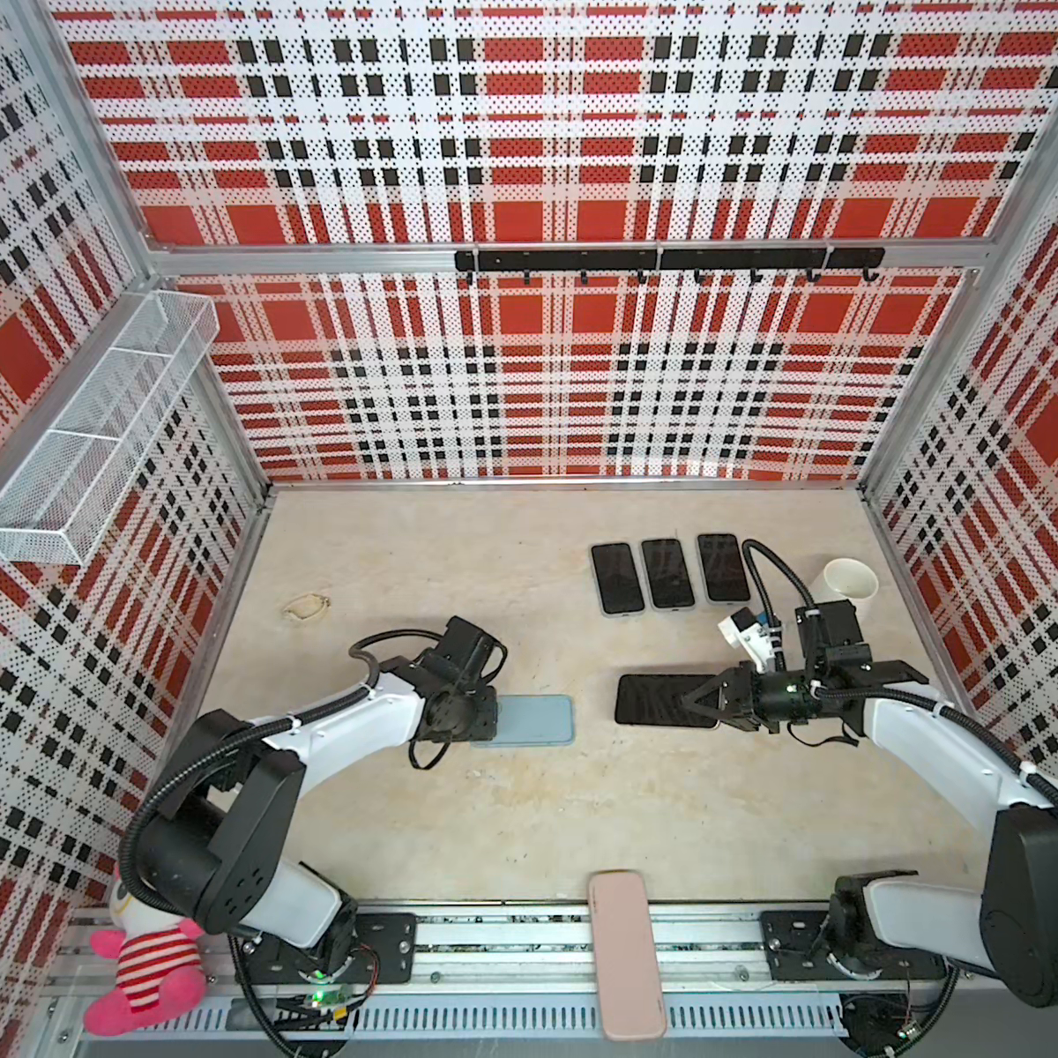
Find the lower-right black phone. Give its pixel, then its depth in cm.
(666, 565), 117.6 cm
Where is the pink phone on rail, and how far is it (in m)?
(629, 980), 0.711 m
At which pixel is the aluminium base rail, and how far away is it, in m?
(480, 978), 0.744 m
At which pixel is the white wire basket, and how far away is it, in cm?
(61, 491), 70.8 cm
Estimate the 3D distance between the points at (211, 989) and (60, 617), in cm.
46.1
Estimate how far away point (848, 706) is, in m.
0.642
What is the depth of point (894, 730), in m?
0.584
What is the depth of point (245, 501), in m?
1.247
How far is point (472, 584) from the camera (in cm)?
108.9
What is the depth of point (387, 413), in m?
1.164
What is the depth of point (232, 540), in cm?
120.0
